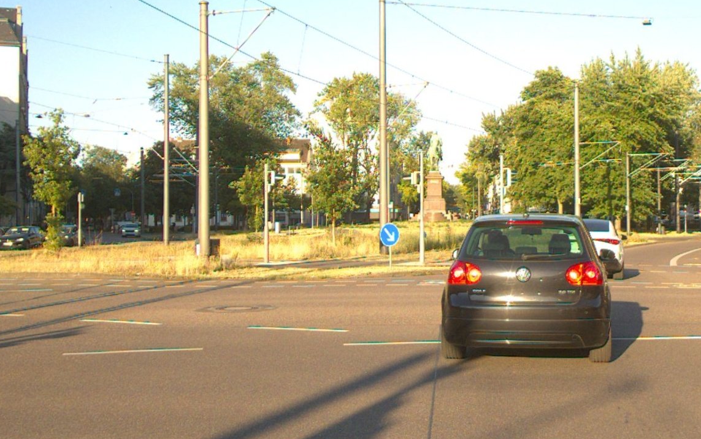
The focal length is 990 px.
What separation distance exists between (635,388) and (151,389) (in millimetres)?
4155

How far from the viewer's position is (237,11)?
28138mm

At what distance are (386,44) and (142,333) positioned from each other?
103ft

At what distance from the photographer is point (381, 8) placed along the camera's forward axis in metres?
42.8

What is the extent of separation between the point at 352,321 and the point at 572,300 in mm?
5330

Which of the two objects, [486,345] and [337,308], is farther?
[337,308]

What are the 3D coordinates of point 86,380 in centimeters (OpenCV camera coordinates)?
(-239, 139, 928)

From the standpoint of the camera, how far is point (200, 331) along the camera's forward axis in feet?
43.4

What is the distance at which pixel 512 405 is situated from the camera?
766 centimetres

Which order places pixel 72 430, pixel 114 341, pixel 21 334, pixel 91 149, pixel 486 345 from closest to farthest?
pixel 72 430 < pixel 486 345 < pixel 114 341 < pixel 21 334 < pixel 91 149

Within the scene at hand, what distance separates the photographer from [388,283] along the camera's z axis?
2239cm

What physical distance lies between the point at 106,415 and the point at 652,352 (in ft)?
19.0

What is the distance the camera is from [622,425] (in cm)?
696

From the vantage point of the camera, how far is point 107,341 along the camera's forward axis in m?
12.3

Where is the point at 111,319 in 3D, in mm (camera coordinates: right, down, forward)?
(-3467, 1392, 14854)

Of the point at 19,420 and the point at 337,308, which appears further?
the point at 337,308

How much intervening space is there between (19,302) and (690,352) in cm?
1256

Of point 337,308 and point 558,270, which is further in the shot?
point 337,308

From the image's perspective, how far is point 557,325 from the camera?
355 inches

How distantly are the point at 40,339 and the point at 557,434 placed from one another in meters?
8.03

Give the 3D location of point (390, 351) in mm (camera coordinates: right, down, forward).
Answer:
(435, 1354, 10691)

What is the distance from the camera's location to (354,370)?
948 cm

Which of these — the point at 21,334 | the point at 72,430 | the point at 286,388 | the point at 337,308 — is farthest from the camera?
the point at 337,308
